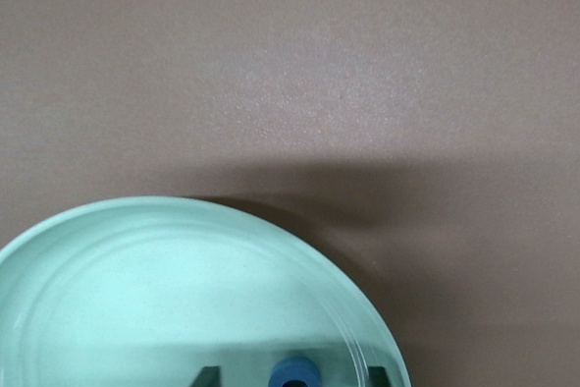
From the wrist camera's point of view, how high or low is the green plate at [146, 294] relative to the gripper's aim (cm)? Answer 'missing' if you can't see it. -> up by 3.8 centimeters
